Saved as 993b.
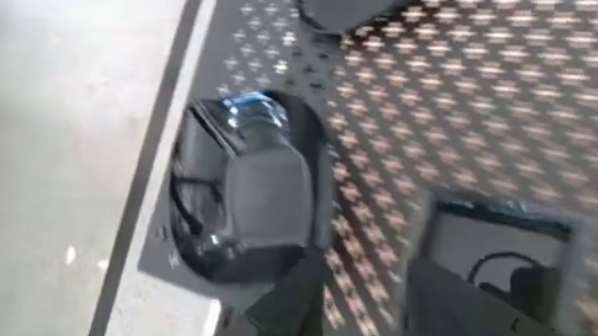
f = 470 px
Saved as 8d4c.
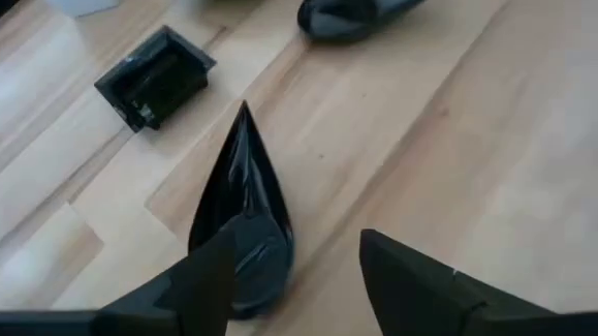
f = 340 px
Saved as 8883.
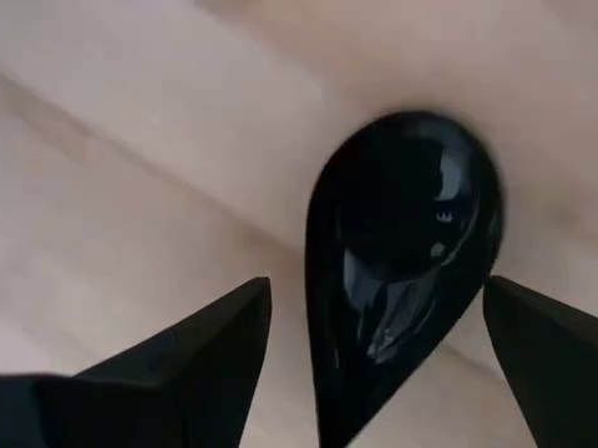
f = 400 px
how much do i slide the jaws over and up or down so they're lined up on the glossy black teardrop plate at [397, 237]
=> 0.5 cm to the right and 1.4 cm up
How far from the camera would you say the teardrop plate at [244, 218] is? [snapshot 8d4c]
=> about 14.8 cm
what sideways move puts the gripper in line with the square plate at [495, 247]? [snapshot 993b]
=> 5.3 cm to the right
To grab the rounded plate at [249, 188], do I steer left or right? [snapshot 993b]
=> left
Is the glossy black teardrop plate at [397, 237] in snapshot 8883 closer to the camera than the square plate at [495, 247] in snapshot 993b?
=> yes
